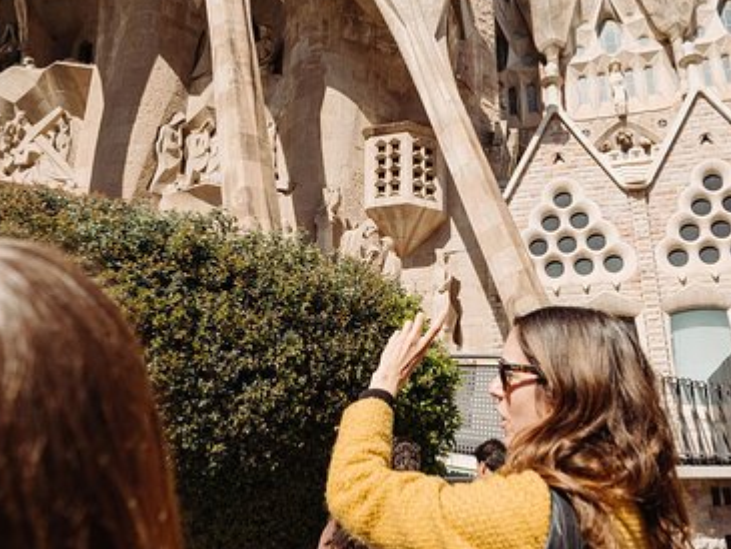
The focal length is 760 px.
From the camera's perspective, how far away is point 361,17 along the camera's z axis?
13620 mm

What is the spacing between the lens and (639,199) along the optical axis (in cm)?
1452

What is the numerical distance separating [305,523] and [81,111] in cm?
1163

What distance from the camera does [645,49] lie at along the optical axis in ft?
66.2

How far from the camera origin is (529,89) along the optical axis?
68.6ft

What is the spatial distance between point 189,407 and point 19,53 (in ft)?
43.8

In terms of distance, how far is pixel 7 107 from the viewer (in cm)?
1457

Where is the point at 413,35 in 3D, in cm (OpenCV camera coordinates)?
(78, -383, 1208)

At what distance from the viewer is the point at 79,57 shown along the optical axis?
664 inches

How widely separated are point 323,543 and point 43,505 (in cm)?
251

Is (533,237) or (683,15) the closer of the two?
(533,237)

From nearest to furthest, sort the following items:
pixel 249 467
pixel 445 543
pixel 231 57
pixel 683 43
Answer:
1. pixel 445 543
2. pixel 249 467
3. pixel 231 57
4. pixel 683 43

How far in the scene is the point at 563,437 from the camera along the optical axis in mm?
1413

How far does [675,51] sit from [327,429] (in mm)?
18514

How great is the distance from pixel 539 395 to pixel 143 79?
1391 cm

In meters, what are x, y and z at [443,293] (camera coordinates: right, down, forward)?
(1.26, 0.30, 12.08)

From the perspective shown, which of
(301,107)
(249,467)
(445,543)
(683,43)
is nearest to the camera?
(445,543)

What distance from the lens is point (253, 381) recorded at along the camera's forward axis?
533cm

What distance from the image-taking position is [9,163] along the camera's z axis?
553 inches

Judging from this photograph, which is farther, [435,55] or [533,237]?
[533,237]

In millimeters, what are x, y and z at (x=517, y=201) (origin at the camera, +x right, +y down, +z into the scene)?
(3079, -1475, 15136)

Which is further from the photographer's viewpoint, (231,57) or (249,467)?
(231,57)

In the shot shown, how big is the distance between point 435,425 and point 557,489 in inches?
206
